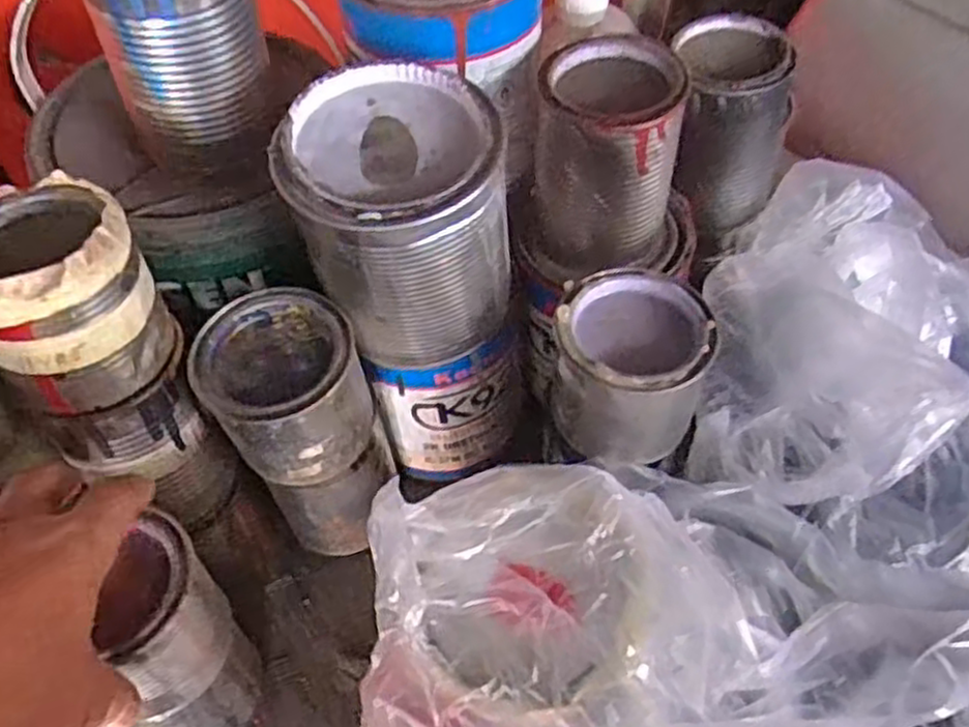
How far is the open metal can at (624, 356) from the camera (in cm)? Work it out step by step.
Endpoints: (636, 269), (636, 464)
Real size ~ 9.6 cm
Size in pixels = 464 - 269 = 195 px
Focal length ~ 790 px
Distance from the camera = focal length * real size / size in pixels = 790 * 9.6 / 195 = 38.9 cm
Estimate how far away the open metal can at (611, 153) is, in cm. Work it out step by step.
Endpoints: (614, 34), (603, 269)
Real size ~ 12.3 cm
Size in pixels = sqrt((614 - 603)**2 + (269 - 34)**2) = 235 px
Distance from the camera = focal length * real size / size in pixels = 790 * 12.3 / 235 = 41.3 cm
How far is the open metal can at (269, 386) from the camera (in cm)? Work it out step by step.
Endpoints: (229, 303), (351, 466)
Real size ~ 10.1 cm
Size in pixels = sqrt((351 - 229)**2 + (466 - 303)**2) = 204 px
Distance from the camera = focal length * real size / size in pixels = 790 * 10.1 / 204 = 39.1 cm
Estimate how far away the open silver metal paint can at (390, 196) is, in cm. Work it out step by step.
Endpoints: (388, 62), (390, 366)
Real size ~ 14.5 cm
Size in pixels = sqrt((390 - 388)**2 + (366 - 62)**2) = 304 px
Distance from the camera = focal length * real size / size in pixels = 790 * 14.5 / 304 = 37.7 cm
